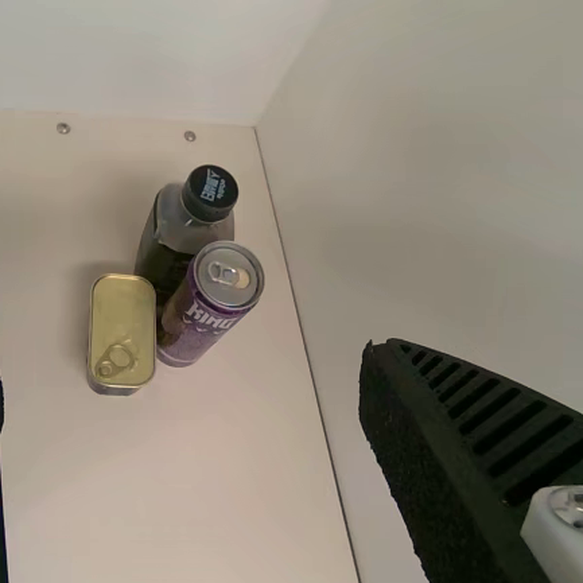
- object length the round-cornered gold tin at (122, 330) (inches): 4.1
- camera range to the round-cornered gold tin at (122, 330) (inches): 17.8
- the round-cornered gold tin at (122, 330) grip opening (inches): 2.2
